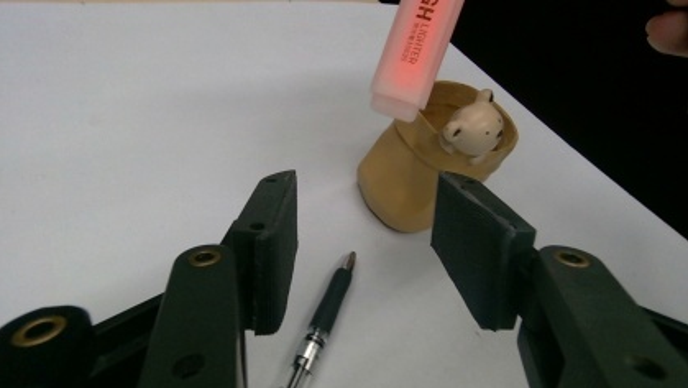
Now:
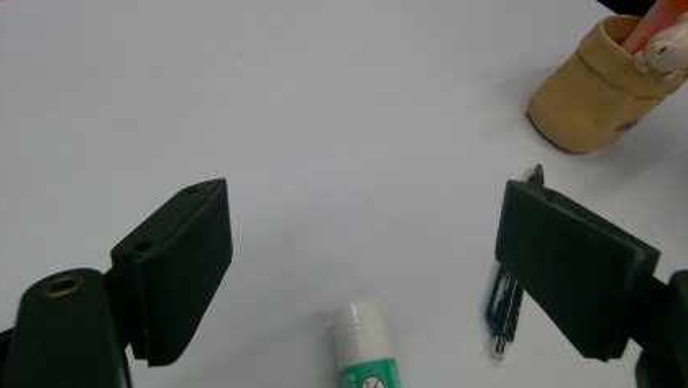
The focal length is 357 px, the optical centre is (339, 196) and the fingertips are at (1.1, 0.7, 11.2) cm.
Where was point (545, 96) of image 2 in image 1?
[370, 167]
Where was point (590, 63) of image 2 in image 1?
[404, 136]
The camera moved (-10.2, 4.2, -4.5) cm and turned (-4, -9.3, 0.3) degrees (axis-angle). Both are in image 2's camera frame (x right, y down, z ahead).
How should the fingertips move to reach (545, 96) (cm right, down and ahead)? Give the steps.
In image 1: (370, 167)
Lens distortion: small
Without the rotation = (370, 167) rotated by (4, 9.3, -0.3) degrees = (430, 140)
Shift in x = 430 - 545 = -115 px
Pixels from centre = 430 - 339 = 91 px
Depth = (focal length · move right - pixels from centre · move ahead) / shift = (357 · (-10.2) - 91 · (-4.5)) / (-115) = (-3641.4 - (-409.5)) / (-115) = -3231.9 / (-115) = 28.1 cm
Right of the camera ≈ 16.4 cm
Down from the camera ≈ -8.0 cm
Offset = (right, down, depth) - fingertips = (16.4, -8.0, 28.1) - (1.1, 0.7, 11.2) = (15.3, -8.7, 16.9) cm
Would the fingertips close on that exact spot? no
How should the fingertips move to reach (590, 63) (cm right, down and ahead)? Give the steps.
In image 1: (404, 136)
Lens distortion: small
Without the rotation = (404, 136) rotated by (4, 9.3, -0.3) degrees = (467, 106)
Shift in x = 467 - 590 = -123 px
Pixels from centre = 467 - 339 = 128 px
Depth = (focal length · move right - pixels from centre · move ahead) / shift = (357 · (-10.2) - 128 · (-4.5)) / (-123) = (-3641.4 - (-576)) / (-123) = -3065.4 / (-123) = 24.9 cm
Right of the camera ≈ 17.7 cm
Down from the camera ≈ -9.4 cm
Offset = (right, down, depth) - fingertips = (17.7, -9.4, 24.9) - (1.1, 0.7, 11.2) = (16.6, -10.1, 13.7) cm
Would the fingertips close on that exact spot? no
